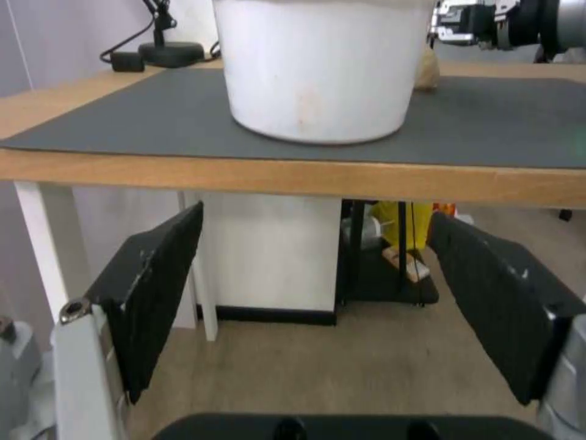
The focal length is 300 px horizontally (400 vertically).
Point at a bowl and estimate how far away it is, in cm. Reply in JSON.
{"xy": [323, 68], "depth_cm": 24.4}
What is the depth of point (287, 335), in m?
1.180
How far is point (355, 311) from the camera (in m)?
1.281
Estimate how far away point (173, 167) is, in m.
0.271
